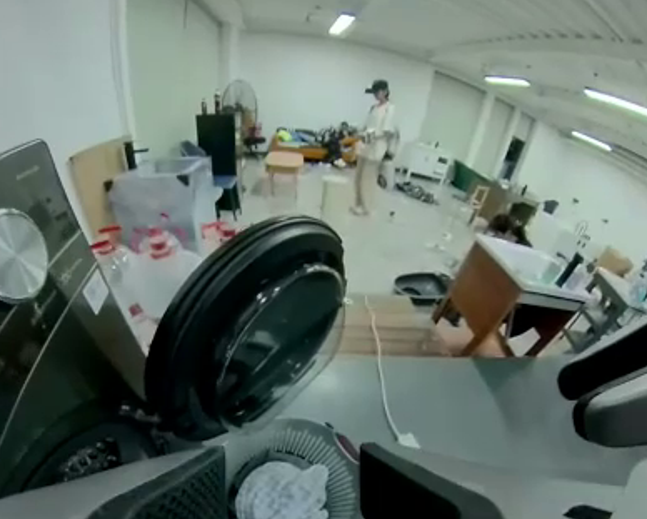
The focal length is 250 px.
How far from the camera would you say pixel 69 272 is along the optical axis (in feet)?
0.537

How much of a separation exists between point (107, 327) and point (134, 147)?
5.606ft

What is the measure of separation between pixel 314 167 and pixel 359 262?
3.601 metres

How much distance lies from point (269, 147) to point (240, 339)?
19.550ft

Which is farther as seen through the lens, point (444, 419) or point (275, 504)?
point (444, 419)

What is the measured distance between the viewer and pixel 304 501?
417mm

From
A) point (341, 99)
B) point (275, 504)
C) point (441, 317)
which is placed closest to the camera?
point (275, 504)

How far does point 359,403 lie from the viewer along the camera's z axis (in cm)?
82.6

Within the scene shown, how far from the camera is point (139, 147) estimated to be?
57.00 inches

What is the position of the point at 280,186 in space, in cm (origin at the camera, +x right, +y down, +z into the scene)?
(-60.7, -110.0, 376.4)

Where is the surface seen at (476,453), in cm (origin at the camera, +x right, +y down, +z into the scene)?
(60.2, 67.1, 69.9)

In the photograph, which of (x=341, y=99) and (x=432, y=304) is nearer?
(x=432, y=304)

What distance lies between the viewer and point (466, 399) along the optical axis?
90.6cm

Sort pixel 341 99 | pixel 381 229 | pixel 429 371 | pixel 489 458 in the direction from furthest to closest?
1. pixel 341 99
2. pixel 381 229
3. pixel 429 371
4. pixel 489 458

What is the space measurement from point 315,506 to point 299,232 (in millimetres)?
623

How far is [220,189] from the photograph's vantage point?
2.228 metres

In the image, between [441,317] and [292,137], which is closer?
[441,317]

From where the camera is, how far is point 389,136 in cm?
321.5

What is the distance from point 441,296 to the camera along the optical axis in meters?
1.910

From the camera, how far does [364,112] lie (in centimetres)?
543.5

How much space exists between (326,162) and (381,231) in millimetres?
3227

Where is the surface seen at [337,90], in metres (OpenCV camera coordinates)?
(0.365, -3.580, 5.166)

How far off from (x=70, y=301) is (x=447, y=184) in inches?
290.62
